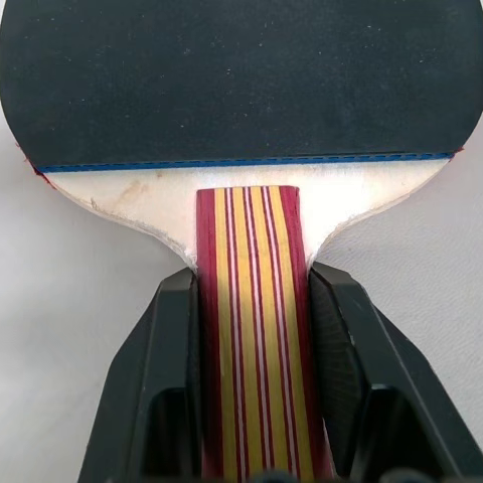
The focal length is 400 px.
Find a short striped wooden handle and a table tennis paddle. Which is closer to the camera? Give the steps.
Short striped wooden handle: pixel (264, 425), depth ~ 7.4 cm
Table tennis paddle: pixel (232, 130), depth ~ 10.3 cm
Depths: 7.4 < 10.3
Closer: short striped wooden handle
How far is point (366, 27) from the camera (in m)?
0.110
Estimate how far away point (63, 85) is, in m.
0.108
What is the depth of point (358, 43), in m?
0.109
